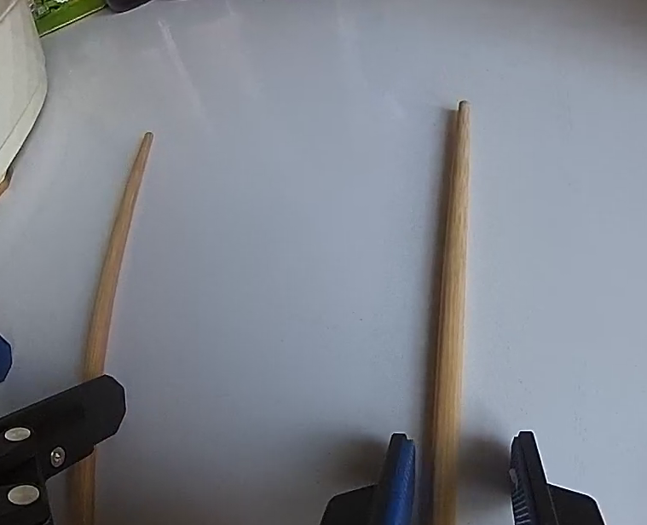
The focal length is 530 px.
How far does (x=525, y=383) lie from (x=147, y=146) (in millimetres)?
195

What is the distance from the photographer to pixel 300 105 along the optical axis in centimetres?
22.3

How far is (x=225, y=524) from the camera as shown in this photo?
4.98 inches

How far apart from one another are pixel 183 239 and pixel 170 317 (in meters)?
0.033

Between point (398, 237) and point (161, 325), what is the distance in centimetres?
8.4

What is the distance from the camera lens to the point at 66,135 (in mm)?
274

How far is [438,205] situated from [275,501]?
10.5cm

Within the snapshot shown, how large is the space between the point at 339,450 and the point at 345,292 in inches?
1.91

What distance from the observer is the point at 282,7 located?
29.6 cm

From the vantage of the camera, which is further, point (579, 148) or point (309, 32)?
point (309, 32)

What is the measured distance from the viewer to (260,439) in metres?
0.138

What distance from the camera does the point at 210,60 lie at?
0.899 ft

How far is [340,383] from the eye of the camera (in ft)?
0.465

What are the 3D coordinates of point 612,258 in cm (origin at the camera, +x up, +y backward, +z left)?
(0.3, -14.2, -8.7)

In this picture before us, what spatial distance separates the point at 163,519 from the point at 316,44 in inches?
8.75

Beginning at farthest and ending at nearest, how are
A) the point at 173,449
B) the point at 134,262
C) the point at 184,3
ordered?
the point at 184,3 → the point at 134,262 → the point at 173,449

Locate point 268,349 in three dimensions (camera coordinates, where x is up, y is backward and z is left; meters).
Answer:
(-0.025, -0.154, 0.017)

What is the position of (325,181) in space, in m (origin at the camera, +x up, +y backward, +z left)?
(0.029, -0.190, 0.000)

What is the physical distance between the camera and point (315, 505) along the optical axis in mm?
124

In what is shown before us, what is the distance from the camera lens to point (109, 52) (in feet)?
1.091

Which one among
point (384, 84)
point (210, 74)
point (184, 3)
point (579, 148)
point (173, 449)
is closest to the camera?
point (173, 449)

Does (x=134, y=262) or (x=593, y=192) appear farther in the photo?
(x=134, y=262)

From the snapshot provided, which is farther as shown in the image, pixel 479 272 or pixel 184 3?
pixel 184 3
